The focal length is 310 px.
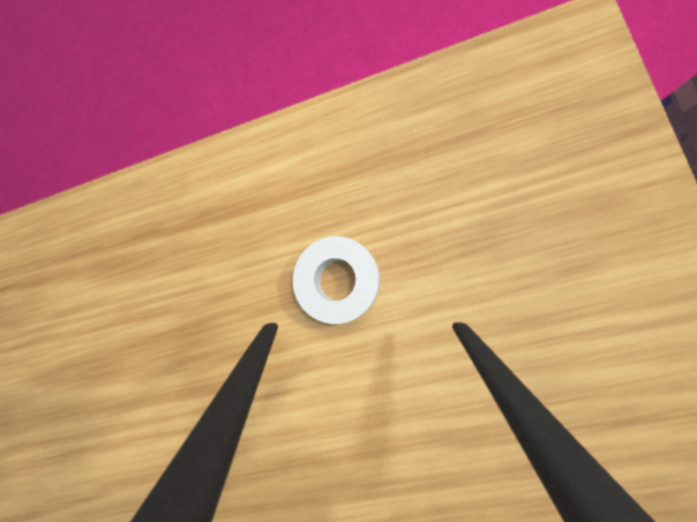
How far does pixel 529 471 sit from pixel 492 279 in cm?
13.1

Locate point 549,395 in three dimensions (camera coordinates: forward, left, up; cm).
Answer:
(21.2, -13.7, -9.2)

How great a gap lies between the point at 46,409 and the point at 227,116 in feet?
3.61

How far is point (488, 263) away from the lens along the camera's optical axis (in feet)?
0.75

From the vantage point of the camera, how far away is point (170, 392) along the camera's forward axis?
0.27 meters

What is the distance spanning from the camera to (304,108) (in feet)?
0.88

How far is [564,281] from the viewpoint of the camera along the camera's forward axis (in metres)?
0.22

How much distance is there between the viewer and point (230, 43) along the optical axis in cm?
117.7

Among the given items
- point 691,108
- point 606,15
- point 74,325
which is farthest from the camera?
point 691,108

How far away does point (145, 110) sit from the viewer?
1.22 metres

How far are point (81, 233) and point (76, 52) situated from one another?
1597 mm

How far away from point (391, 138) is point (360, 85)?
55 mm

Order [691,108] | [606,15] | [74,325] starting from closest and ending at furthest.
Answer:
[606,15], [74,325], [691,108]

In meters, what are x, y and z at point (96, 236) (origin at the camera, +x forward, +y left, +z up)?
(0.296, 0.238, 0.023)

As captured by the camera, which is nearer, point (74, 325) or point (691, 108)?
point (74, 325)

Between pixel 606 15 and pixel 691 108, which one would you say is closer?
pixel 606 15

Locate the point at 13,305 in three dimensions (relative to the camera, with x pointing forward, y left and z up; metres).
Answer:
(0.306, 0.328, -0.044)

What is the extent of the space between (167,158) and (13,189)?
1.61m

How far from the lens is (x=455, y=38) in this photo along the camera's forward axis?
1.02 meters

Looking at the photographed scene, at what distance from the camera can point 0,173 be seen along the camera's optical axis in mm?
1329

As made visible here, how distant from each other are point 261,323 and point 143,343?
11.3 centimetres

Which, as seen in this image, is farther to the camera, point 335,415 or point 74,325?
point 74,325

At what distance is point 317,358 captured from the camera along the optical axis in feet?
0.80
